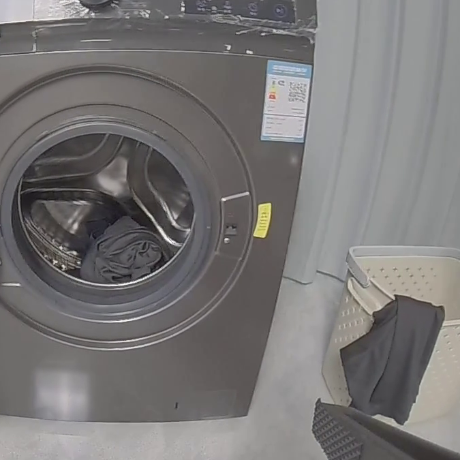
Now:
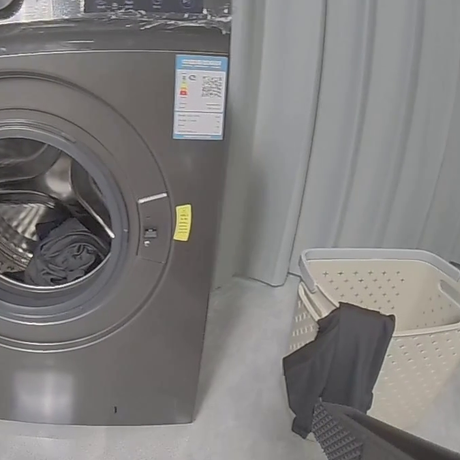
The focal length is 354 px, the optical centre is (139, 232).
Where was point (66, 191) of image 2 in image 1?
[118, 189]
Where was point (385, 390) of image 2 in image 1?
[429, 378]
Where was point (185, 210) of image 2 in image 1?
[265, 208]
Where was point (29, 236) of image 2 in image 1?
[74, 234]
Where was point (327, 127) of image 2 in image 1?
[357, 130]
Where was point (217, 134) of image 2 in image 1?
[300, 137]
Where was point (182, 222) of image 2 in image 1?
[262, 220]
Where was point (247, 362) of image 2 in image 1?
[289, 357]
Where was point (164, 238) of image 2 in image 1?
[243, 235]
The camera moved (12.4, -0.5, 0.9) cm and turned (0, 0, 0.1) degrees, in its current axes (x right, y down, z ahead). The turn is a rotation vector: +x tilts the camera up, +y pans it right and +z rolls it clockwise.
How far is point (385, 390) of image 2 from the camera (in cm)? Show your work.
Same point in image 1: (429, 378)
Lens distortion: too large to triangulate
Depth ~ 57.2 cm
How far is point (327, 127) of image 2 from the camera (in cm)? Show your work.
Same point in image 1: (357, 130)
Lens distortion: too large to triangulate
Depth ~ 103.8 cm
